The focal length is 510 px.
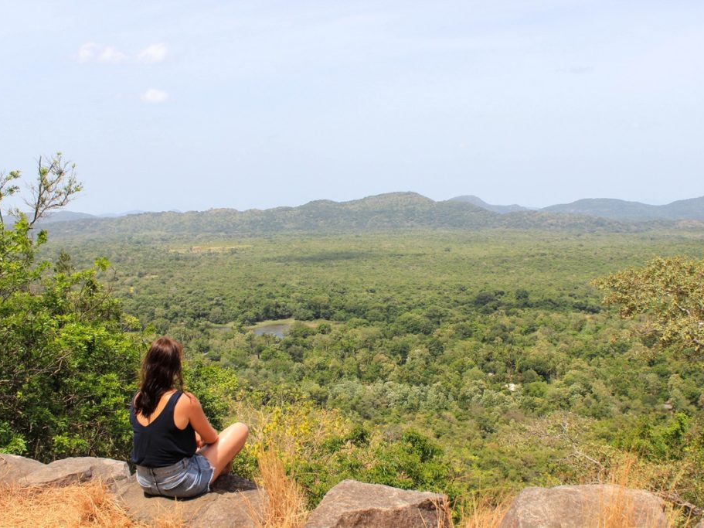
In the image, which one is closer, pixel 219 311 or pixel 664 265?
pixel 664 265

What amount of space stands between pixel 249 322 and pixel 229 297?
1002 cm

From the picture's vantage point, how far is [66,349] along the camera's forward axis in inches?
311

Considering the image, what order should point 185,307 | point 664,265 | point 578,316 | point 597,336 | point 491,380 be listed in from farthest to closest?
point 185,307, point 578,316, point 597,336, point 491,380, point 664,265

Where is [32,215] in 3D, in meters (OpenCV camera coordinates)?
(-7.02, -1.07, 11.47)

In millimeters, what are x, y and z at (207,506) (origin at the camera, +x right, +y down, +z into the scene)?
(-998, 1679, 3579)

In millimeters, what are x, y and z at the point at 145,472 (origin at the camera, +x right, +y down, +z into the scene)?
(-1439, 1457, 3622)

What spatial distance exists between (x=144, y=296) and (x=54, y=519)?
231 ft

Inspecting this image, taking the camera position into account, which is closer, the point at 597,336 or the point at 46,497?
the point at 46,497

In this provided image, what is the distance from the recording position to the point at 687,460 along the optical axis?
11193 millimetres

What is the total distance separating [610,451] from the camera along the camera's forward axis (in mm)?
12766

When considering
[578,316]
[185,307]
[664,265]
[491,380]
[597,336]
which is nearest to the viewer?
[664,265]

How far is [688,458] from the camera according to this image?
1182 cm

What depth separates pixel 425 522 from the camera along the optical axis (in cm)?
334

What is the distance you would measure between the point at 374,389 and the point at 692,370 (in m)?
20.4

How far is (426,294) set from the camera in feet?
238

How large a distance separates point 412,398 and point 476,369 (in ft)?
27.4

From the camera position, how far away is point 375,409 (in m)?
30.1

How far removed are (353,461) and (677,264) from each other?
804 cm

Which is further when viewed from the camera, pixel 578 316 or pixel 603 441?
pixel 578 316

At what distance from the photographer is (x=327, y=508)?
3.38 metres

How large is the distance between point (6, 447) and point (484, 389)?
3116cm

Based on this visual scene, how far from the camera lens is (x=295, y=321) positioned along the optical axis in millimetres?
64123
